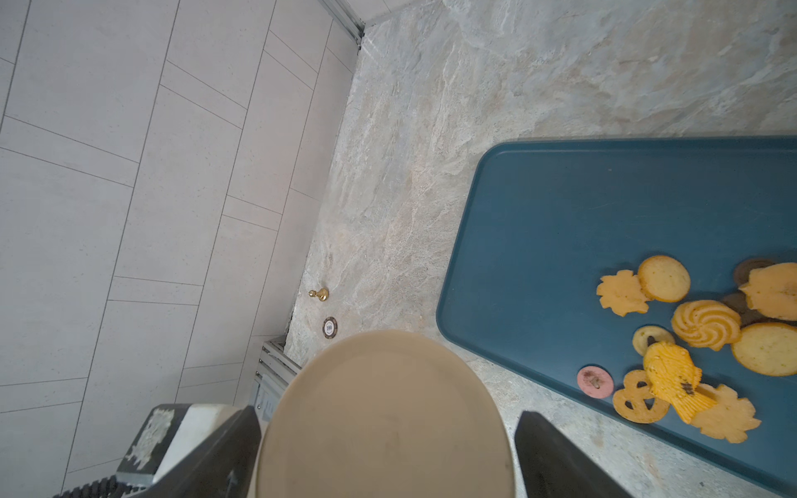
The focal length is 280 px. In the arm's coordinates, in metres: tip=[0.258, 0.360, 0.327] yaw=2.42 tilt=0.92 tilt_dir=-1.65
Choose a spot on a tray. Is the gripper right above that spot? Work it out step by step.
Tray: at (561, 237)
Going straight down, the gripper lands at: (546, 360)
Offset right in the picture ≈ 0.032 m
Offset up in the picture ≈ 0.135 m
Picture right, in the arm's axes = (cos(yaw), sin(yaw)) = (cos(2.42), sin(2.42)) = (-0.751, 0.661)
Picture up, in the arm's axes = (-sin(yaw), cos(yaw)) = (-0.661, -0.751)
Move = offset right × picture right + offset up × picture up = 0.032 × (-0.751, 0.661) + 0.135 × (-0.661, -0.751) = (-0.113, -0.080) m
New position = tip + move = (0.258, 0.360) + (-0.113, -0.080) = (0.145, 0.280) m
Length of the move = √((-0.113)² + (-0.080)²) = 0.138 m
Lined up (within 0.02 m)? 0.138 ≥ 0.02, so no
